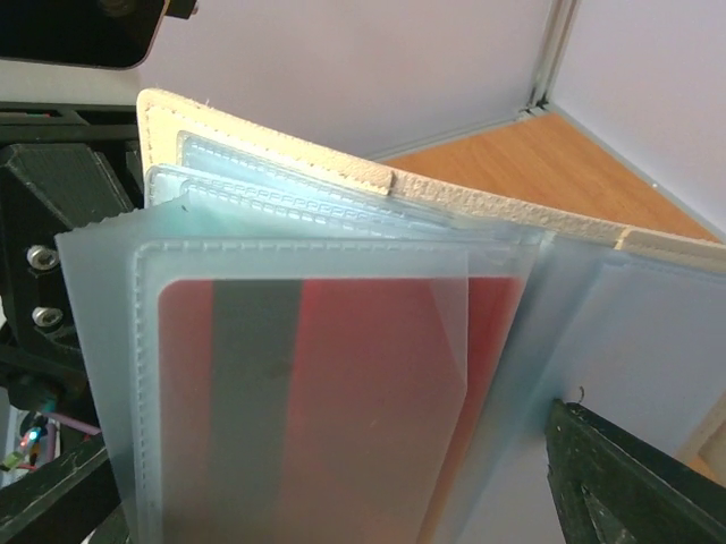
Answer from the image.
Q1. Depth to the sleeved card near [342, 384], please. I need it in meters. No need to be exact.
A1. Roughly 0.07 meters.

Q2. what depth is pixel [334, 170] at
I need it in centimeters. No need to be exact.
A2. Roughly 7 centimeters.

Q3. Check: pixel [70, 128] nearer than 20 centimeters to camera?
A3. Yes.

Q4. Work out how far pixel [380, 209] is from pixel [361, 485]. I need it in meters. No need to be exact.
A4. Roughly 0.05 meters.

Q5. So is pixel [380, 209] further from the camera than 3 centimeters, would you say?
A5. Yes.

